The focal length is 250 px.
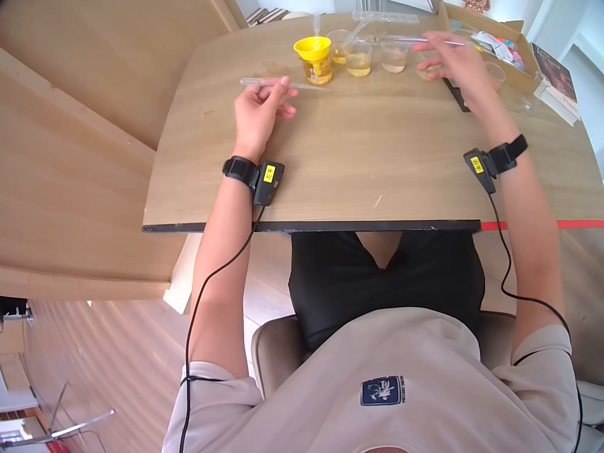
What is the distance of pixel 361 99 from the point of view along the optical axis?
42.0cm

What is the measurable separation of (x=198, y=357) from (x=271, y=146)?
360 mm

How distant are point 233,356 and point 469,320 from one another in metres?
0.515

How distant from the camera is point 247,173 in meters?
0.362

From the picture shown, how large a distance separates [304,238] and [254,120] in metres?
0.338

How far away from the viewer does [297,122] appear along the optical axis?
43.0 centimetres

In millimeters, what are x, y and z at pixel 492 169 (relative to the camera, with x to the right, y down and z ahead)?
(280, -85, 275)

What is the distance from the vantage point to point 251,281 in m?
1.135

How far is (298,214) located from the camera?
1.281 ft

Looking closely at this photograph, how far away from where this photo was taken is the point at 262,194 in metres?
0.372

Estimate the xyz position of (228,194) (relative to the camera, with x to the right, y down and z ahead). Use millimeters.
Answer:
(-110, -48, 355)

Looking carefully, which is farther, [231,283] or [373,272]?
[373,272]

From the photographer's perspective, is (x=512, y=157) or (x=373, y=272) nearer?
(x=512, y=157)

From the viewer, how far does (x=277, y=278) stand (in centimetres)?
115.9

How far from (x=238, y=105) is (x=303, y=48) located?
0.162 metres

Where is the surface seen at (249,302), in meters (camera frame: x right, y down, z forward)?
(-0.250, 0.359, 1.117)

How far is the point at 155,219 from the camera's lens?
44.8cm

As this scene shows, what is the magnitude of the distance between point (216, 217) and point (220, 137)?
0.196m

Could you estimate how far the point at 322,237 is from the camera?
1.966 feet

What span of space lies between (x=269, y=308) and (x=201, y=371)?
2.970ft
